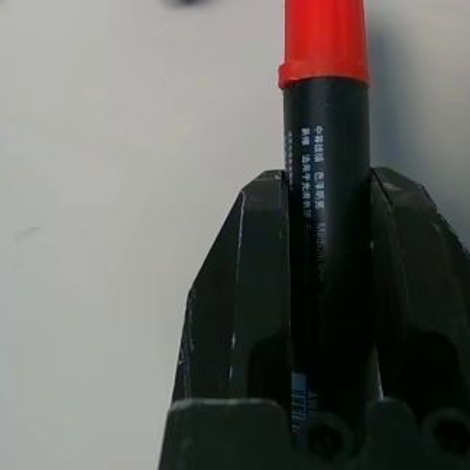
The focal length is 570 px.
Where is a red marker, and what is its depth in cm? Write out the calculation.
Position in the image: (326, 26)
Edge pixels: (289, 184), (368, 182)
Size in the image = √((368 − 289)² + (184 − 182)²) = 79 px
Physical size ≈ 1.5 cm
Depth = focal length × physical size / size in the image = 570 × 1.5 / 79 = 10.8 cm
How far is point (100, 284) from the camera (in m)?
0.166
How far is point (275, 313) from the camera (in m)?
0.084
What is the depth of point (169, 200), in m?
0.168
